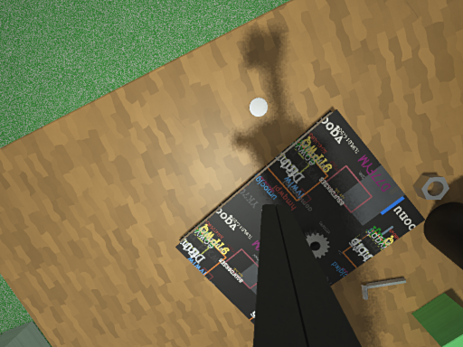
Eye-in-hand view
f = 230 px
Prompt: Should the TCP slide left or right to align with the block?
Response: right

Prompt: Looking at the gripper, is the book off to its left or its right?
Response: right

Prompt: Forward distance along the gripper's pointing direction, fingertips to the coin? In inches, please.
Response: 6.8

